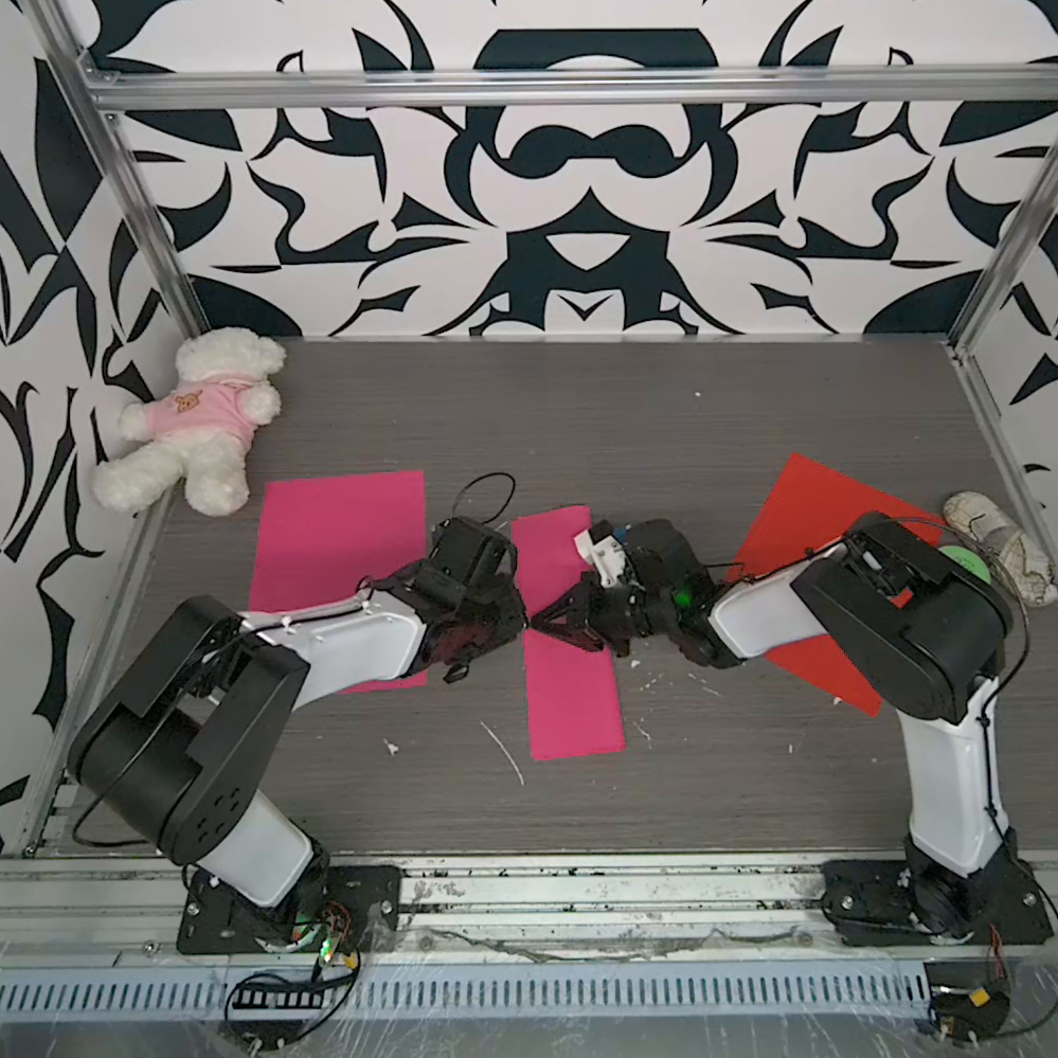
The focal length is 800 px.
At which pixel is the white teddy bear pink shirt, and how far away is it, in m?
(199, 436), 1.015 m
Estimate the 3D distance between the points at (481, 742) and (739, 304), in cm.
73.5
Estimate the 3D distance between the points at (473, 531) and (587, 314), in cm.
57.7
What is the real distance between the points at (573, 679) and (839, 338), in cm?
71.9
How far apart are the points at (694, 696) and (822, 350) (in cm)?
61.7
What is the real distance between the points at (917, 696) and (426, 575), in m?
0.41
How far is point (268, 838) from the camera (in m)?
0.58
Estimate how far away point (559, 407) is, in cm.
115.4
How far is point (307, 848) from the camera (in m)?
0.64
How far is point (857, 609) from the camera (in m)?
0.55
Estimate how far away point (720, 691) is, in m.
0.89
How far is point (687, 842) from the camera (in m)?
0.80
